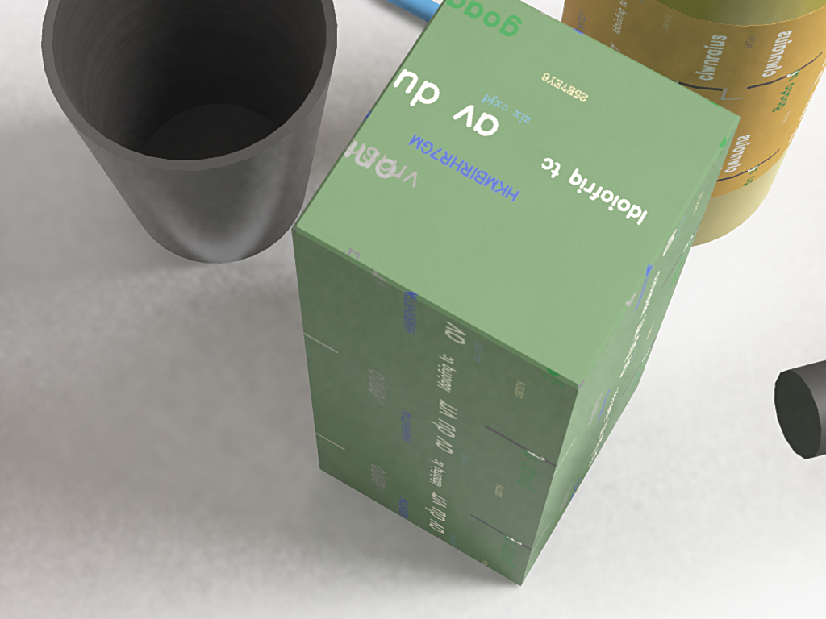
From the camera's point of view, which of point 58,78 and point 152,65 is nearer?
point 58,78

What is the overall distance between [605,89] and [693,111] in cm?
2.0

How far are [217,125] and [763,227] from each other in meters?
0.176

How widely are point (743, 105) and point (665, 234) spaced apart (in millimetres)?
122

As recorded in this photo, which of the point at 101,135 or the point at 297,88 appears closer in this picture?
the point at 101,135

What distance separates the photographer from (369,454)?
0.564m

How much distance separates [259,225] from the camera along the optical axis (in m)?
0.608

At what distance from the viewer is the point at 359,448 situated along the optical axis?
1.853 ft

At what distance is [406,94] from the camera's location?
0.442 meters

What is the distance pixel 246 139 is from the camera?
64.6 centimetres

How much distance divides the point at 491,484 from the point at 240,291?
0.143 meters

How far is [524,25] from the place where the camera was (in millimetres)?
448

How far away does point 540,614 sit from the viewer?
600 millimetres

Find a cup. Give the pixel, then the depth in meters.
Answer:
[198,110], 0.650 meters

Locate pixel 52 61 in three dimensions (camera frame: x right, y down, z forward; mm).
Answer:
(-97, -67, 549)

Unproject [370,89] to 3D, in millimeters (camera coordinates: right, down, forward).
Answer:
(-14, -71, 657)

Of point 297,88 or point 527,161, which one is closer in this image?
point 527,161

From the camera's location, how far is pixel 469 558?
60.6 cm
